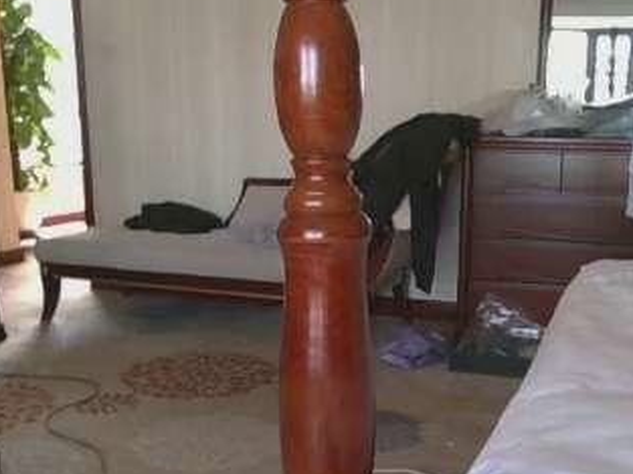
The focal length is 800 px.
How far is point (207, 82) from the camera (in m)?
3.957
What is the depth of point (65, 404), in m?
2.611
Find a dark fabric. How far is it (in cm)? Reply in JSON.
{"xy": [162, 217], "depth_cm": 396.3}
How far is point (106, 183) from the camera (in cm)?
424.9
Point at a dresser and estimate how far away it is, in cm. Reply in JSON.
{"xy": [545, 201], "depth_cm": 315.7}
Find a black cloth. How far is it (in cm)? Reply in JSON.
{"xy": [401, 163], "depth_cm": 295.6}
